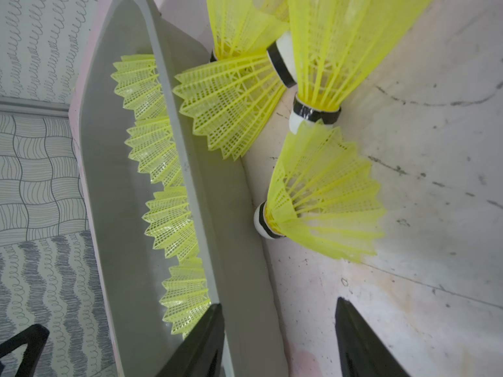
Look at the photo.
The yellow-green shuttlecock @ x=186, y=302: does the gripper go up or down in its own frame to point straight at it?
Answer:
down
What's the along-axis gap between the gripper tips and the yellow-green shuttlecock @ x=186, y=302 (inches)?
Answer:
2.0 in
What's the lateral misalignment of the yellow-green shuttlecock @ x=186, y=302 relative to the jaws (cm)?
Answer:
left 7.1 cm
